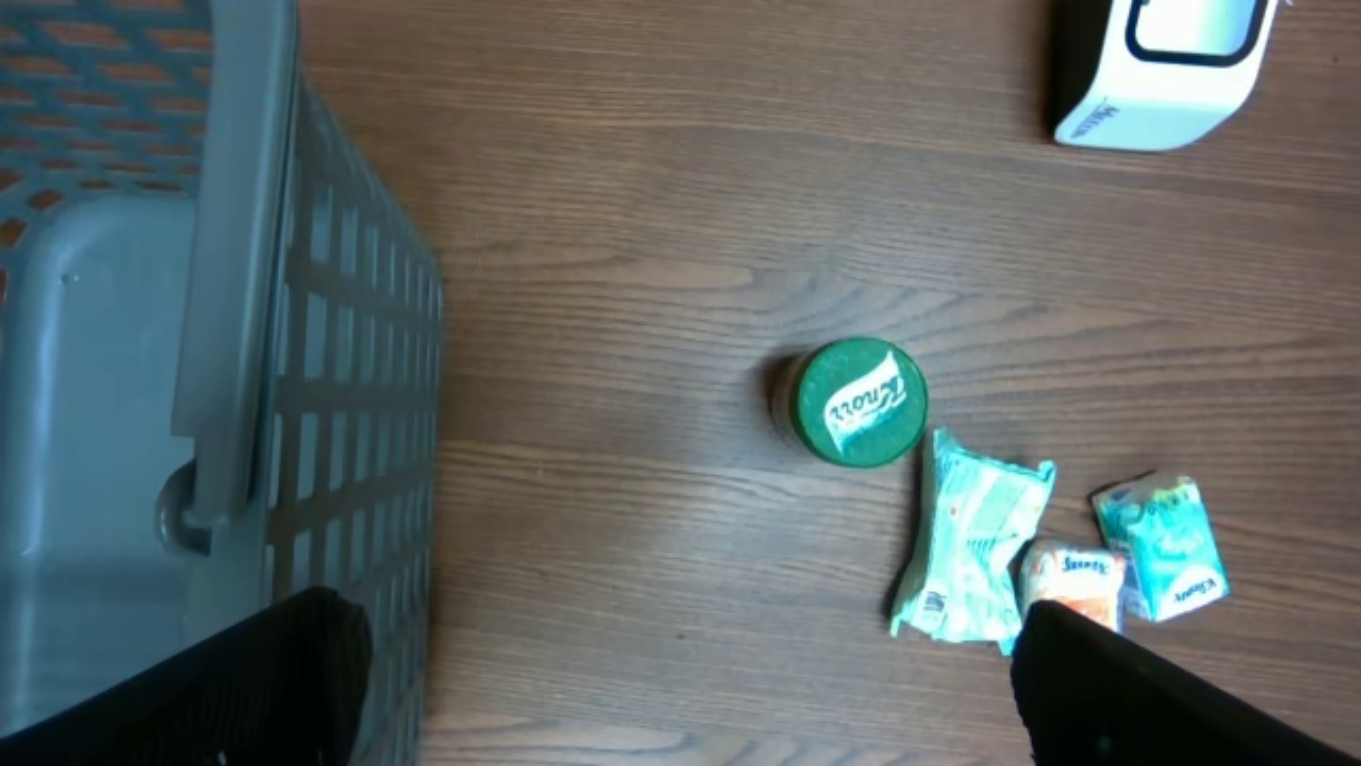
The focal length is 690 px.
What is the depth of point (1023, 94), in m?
0.44
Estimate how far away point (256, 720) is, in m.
0.08
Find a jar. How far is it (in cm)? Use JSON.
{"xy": [855, 401], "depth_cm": 33.5}
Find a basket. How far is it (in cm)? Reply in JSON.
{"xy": [213, 320], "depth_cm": 14.8}
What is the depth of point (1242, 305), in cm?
43.5
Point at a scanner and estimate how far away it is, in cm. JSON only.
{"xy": [1170, 62], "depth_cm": 37.2}
